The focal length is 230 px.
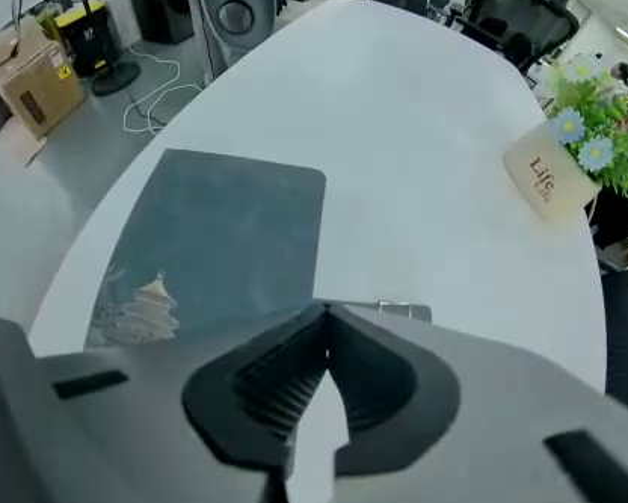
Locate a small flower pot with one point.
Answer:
(594, 157)

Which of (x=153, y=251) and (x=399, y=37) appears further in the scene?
(x=399, y=37)

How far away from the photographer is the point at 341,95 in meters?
0.23

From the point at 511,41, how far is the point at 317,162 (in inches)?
53.57

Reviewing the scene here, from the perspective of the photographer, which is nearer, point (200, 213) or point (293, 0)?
point (200, 213)

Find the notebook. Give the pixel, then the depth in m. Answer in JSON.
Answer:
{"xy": [219, 227], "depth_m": 0.169}

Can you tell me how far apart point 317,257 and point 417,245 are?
0.09m

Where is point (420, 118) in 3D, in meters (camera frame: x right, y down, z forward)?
(0.136, -0.162, 0.234)

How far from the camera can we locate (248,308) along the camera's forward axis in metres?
0.16

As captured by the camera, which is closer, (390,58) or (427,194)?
(427,194)

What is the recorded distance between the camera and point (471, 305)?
17.3cm

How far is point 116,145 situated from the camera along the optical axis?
0.95m

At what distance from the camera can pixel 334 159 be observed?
0.20 meters

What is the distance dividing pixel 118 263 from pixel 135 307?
38 millimetres

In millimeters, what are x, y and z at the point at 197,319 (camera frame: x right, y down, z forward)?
(-84, 52, 159)

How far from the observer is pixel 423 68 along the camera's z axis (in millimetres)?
280

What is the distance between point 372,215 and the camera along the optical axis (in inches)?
7.34

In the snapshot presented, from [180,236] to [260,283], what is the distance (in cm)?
7.2

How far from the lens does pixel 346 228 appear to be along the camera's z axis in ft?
0.59
